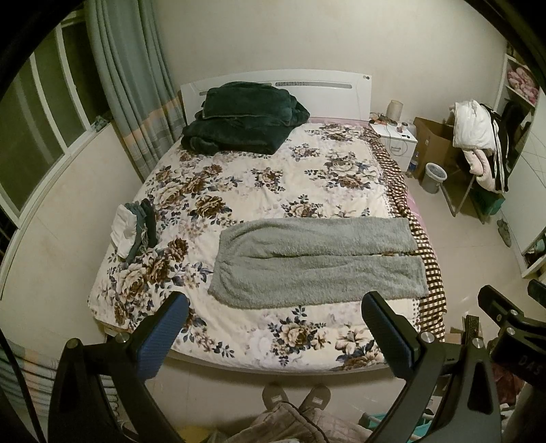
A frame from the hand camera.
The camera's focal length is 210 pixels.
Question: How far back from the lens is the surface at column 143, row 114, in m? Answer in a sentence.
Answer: In camera coordinates, the surface at column 143, row 114 has a depth of 1.355 m.

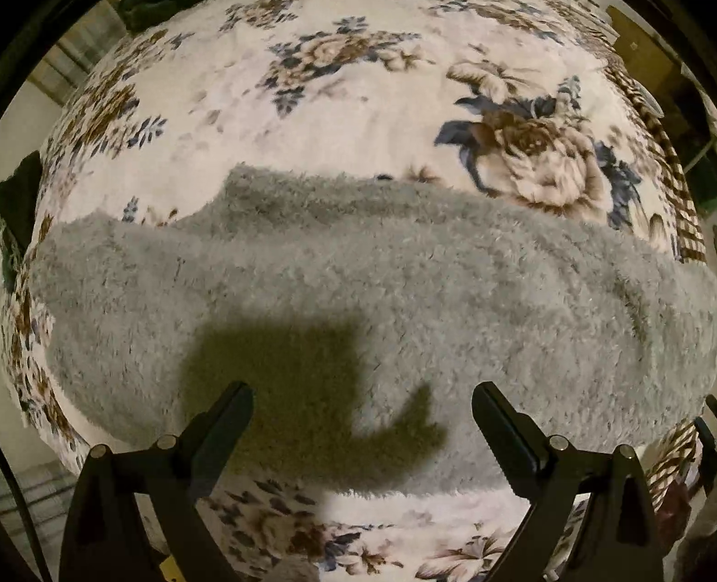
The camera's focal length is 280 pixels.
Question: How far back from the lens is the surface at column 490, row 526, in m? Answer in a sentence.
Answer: In camera coordinates, the surface at column 490, row 526 has a depth of 0.196 m.

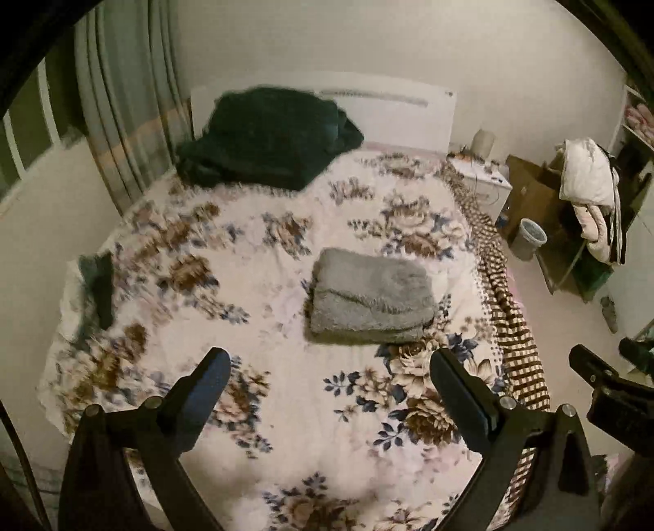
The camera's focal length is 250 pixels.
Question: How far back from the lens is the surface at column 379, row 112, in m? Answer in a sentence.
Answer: In camera coordinates, the surface at column 379, row 112 has a depth of 1.419 m.

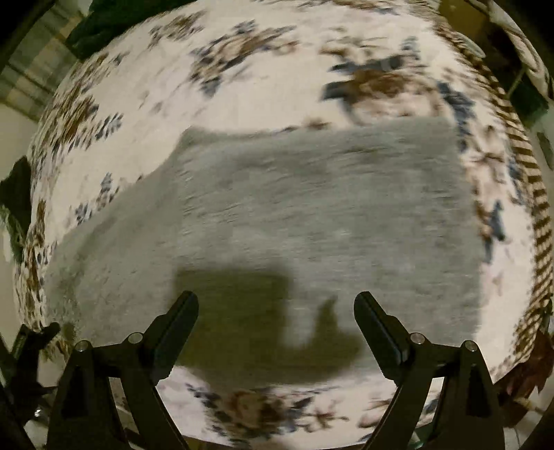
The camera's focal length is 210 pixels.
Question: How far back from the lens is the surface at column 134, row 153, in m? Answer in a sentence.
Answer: In camera coordinates, the surface at column 134, row 153 has a depth of 0.239 m.

